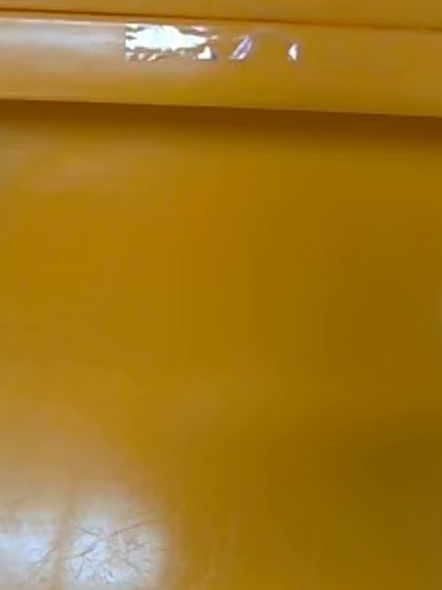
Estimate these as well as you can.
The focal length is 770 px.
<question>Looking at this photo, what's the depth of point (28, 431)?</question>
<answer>23.6 centimeters.</answer>
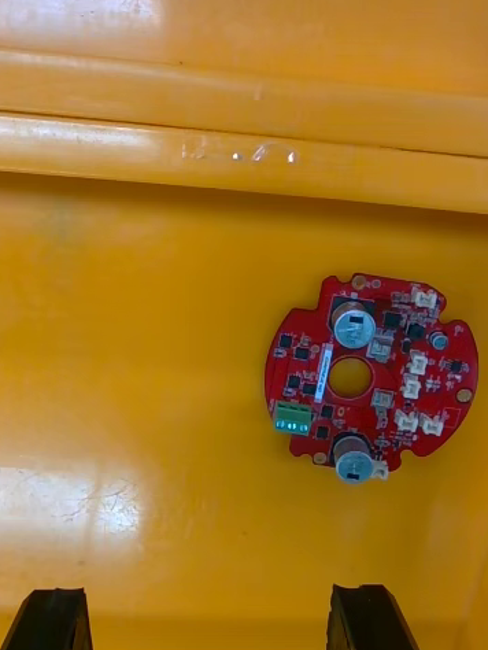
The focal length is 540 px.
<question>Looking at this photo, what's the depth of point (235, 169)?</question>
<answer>15.2 centimeters.</answer>
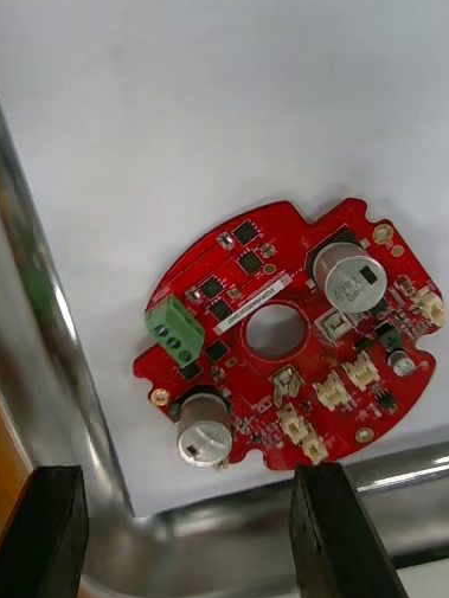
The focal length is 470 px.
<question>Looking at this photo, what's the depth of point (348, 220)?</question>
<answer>13.2 centimeters.</answer>
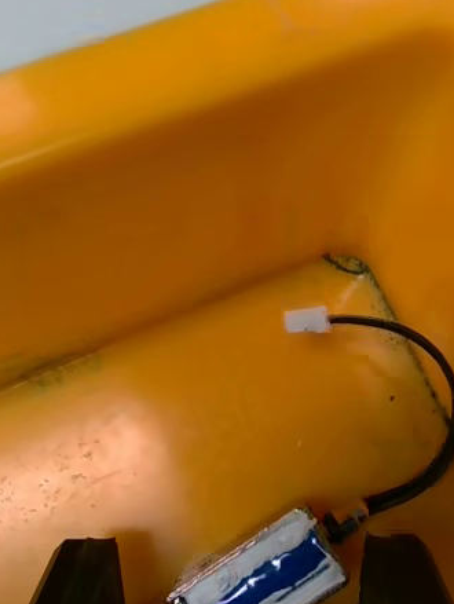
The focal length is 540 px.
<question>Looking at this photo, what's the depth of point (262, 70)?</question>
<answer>7.0 centimeters.</answer>
